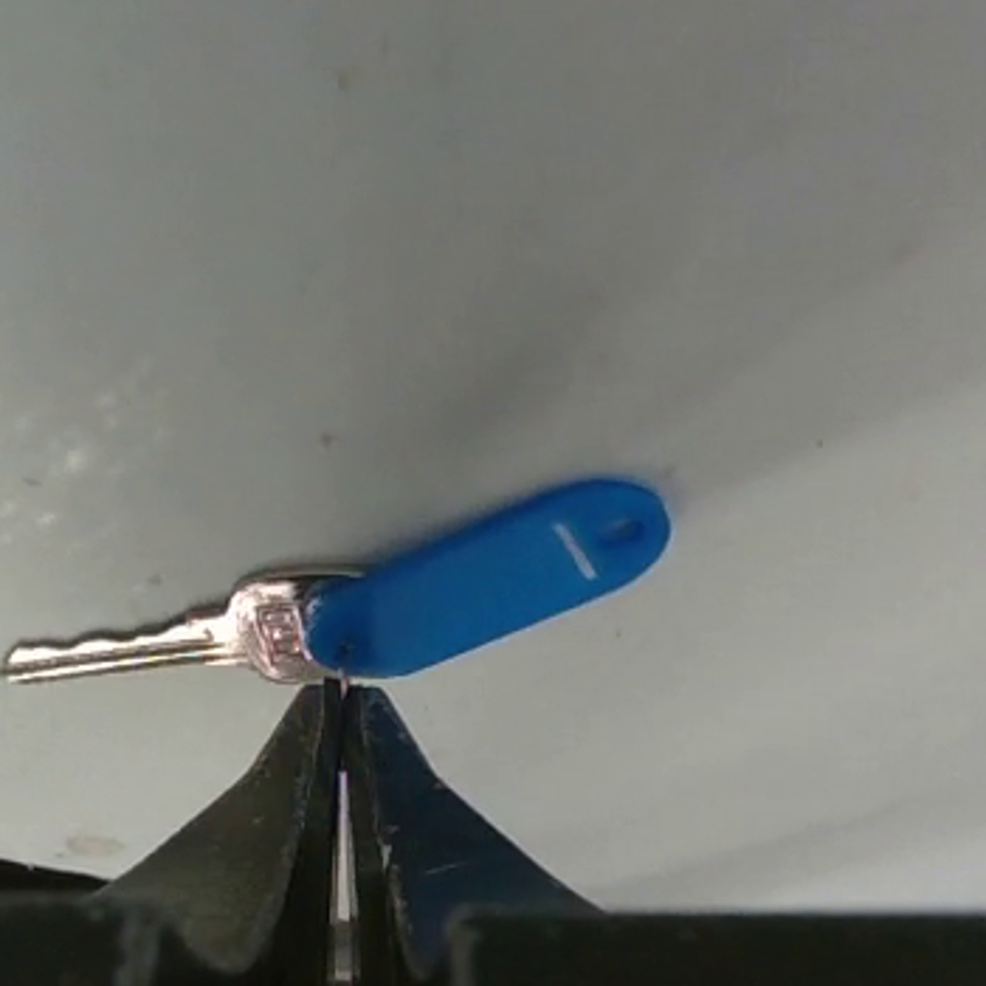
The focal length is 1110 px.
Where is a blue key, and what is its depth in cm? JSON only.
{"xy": [567, 547], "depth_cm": 13.7}
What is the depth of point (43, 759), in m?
0.185
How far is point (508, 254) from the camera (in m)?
0.102
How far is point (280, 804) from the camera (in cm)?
9.6
